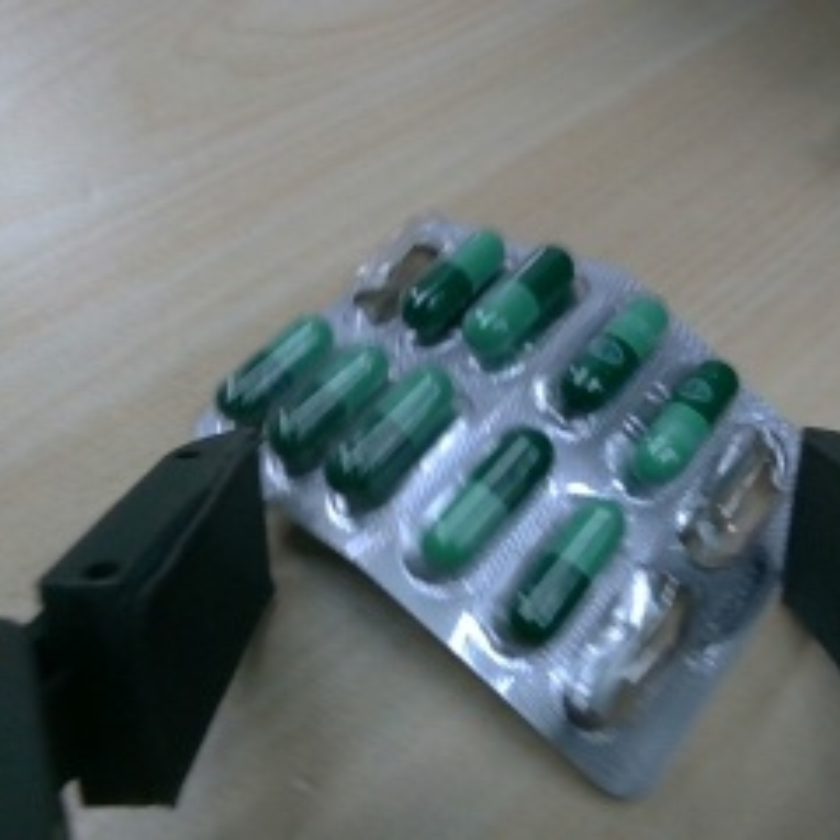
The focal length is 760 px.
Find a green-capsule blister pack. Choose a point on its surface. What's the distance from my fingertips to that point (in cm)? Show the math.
Where the fingertips would meet: at (530, 470), depth ≈ 11.4 cm
Green-capsule blister pack: at (530, 453), depth ≈ 10.6 cm
Ahead = object depth − fingertip depth = 10.6 − 11.4 = -0.8 cm
Right of the fingertips ≈ -0.1 cm
Down from the fingertips ≈ -0.3 cm
Straight-line distance = √(ahead² + right² + down²) = √((-0.8)² + (-0.1)² + (-0.3)²) = 0.9 cm
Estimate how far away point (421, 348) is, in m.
0.117
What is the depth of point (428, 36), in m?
0.164
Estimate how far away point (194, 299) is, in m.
0.130
